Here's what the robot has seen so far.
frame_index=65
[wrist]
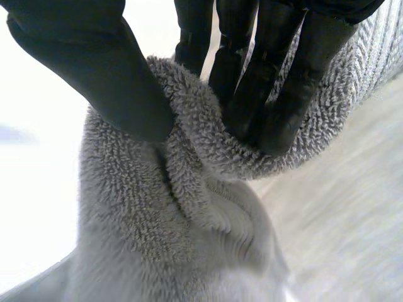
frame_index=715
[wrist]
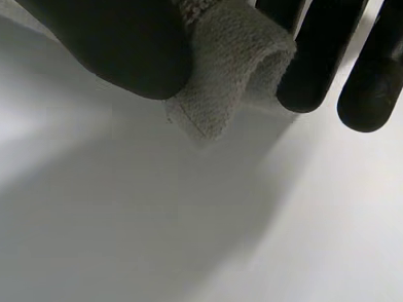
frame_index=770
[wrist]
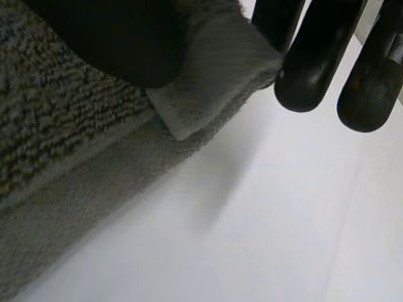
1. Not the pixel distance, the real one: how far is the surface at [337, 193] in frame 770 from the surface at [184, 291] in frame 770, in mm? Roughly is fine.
Approx. 161mm
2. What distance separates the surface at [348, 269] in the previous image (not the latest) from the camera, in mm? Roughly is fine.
Approx. 212mm
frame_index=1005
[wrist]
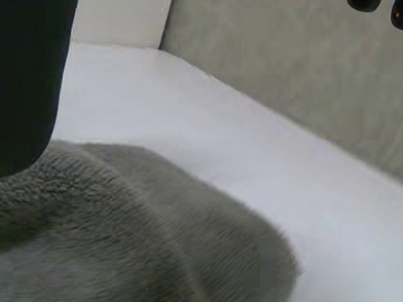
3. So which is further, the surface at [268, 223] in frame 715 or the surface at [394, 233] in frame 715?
The surface at [394, 233] in frame 715
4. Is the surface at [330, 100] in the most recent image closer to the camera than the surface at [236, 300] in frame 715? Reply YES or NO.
NO
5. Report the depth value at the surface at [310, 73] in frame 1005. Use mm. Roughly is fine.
Approx. 704mm
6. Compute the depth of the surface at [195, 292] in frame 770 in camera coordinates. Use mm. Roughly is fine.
Approx. 178mm
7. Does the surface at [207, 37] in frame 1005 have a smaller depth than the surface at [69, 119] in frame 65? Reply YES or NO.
NO
